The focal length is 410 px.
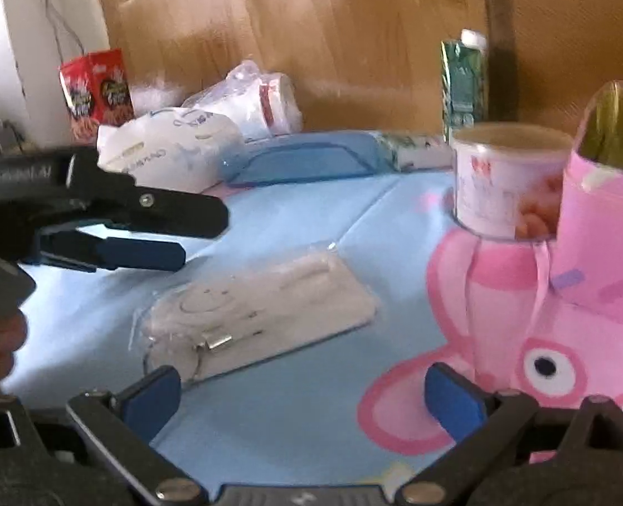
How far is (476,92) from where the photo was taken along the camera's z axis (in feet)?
1.317

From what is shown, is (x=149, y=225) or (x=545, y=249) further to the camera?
(x=545, y=249)

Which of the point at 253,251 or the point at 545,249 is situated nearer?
the point at 545,249

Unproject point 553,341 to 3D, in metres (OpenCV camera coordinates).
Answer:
(0.102, 0.036, 0.150)

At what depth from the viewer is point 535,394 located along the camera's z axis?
0.130m

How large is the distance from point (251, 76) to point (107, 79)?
24.8cm

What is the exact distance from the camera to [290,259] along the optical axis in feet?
0.778

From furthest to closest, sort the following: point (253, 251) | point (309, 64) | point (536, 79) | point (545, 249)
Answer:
point (309, 64)
point (536, 79)
point (253, 251)
point (545, 249)

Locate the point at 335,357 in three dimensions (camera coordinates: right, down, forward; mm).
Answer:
(10, 43, 165)

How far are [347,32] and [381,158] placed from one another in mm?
262

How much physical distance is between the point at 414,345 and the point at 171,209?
0.109 meters

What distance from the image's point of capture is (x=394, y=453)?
122 millimetres

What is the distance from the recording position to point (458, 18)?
1.380 feet

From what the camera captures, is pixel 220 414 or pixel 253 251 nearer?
pixel 220 414

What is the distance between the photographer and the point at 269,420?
0.142 metres

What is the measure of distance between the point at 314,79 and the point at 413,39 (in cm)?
15.6

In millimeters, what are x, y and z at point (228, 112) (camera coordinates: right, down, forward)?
(-103, -176, 490)

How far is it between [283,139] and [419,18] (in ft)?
0.838

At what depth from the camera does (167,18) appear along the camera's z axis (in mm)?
603

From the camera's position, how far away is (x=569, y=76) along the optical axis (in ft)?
1.218

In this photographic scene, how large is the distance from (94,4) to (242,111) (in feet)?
1.672

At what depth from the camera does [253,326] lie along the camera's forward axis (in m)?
0.187

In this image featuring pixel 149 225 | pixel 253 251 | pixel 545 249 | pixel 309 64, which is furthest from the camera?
pixel 309 64
